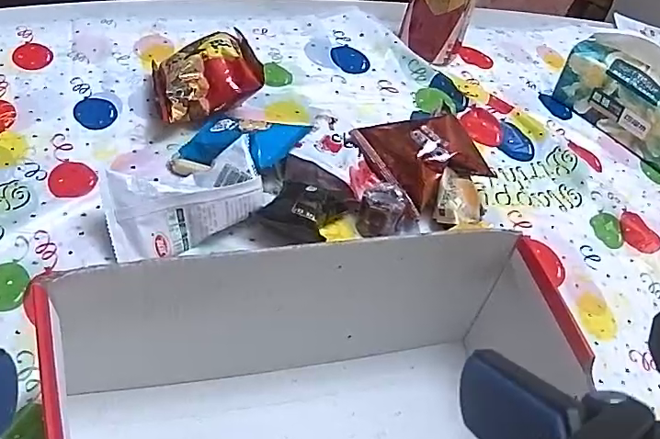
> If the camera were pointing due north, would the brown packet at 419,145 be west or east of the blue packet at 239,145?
east
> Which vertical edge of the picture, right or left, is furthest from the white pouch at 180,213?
right
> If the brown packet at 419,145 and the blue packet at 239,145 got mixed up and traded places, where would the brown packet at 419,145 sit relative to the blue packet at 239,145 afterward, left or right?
left
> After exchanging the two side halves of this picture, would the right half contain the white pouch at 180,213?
yes
